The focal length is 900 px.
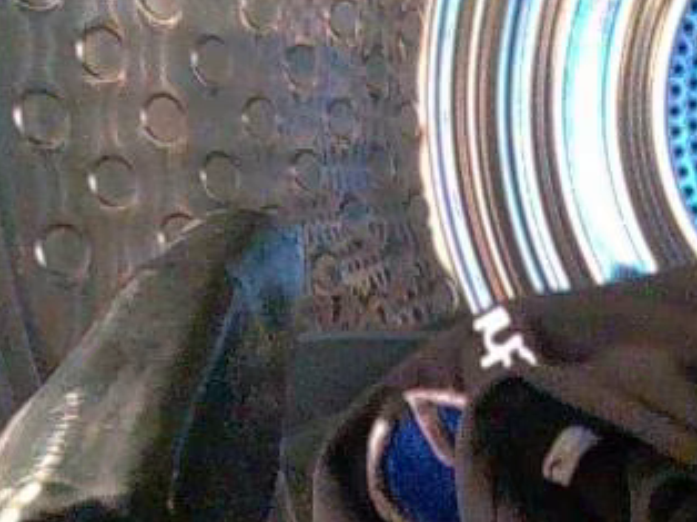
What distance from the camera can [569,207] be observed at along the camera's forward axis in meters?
0.579

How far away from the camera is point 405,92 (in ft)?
1.780

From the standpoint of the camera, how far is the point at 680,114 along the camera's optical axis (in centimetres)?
55.5

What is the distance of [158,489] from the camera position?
0.195ft

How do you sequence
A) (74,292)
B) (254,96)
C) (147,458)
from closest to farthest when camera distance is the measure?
1. (147,458)
2. (74,292)
3. (254,96)

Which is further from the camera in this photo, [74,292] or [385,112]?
[385,112]

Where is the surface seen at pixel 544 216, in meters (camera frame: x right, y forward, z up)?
(0.128, 0.577, 0.029)

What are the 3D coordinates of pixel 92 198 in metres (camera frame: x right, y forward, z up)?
(-0.092, 0.338, 0.022)

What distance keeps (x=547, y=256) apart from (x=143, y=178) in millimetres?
307

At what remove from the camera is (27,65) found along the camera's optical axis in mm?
308

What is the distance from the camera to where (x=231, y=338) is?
0.073 m

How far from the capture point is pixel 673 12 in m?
0.542

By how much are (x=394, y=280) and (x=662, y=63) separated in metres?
0.217

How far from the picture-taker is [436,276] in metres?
0.567

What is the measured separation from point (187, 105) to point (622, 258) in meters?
0.317

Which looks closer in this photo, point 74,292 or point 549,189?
point 74,292

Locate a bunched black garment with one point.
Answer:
[613, 472]

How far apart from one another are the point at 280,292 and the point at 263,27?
0.369m
